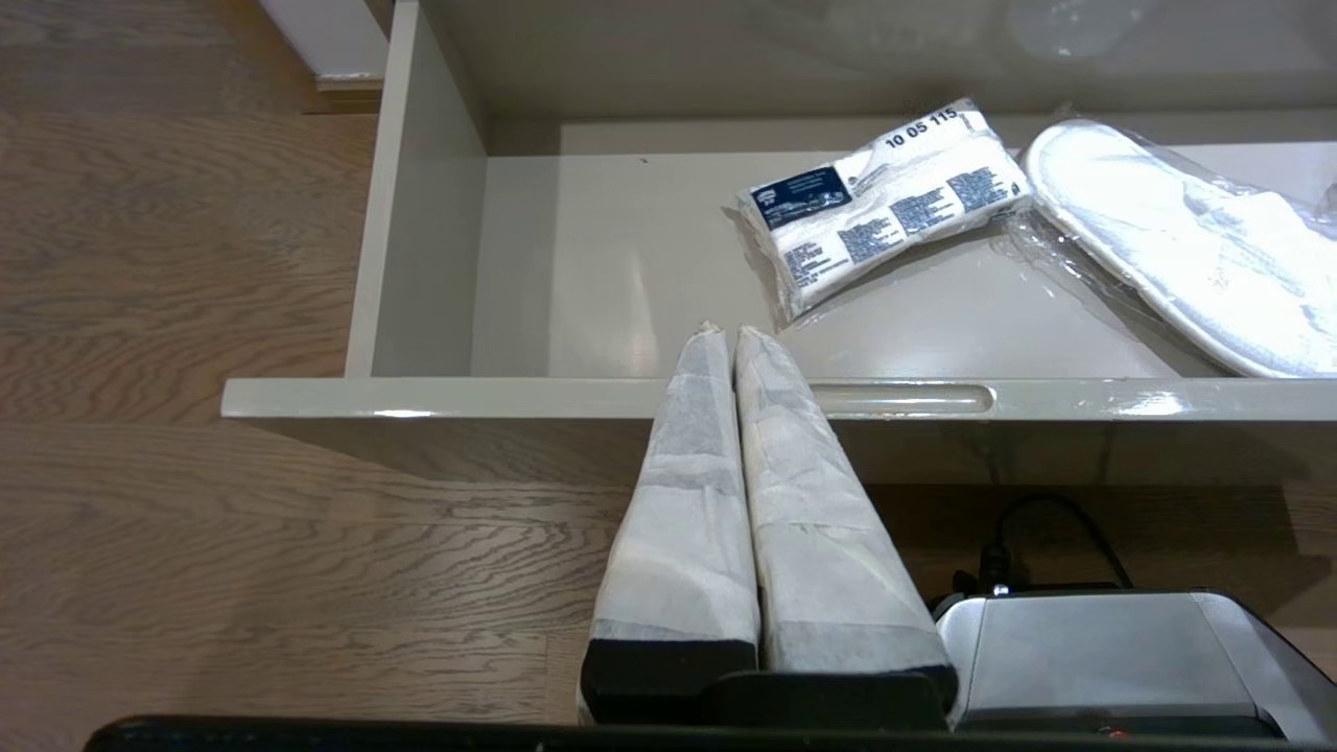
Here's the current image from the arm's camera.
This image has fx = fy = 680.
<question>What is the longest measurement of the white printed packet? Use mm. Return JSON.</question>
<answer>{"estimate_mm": 194}</answer>
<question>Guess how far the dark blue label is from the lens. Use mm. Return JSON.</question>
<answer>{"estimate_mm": 521}</answer>
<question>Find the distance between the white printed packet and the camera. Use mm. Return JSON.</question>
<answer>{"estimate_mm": 502}</answer>
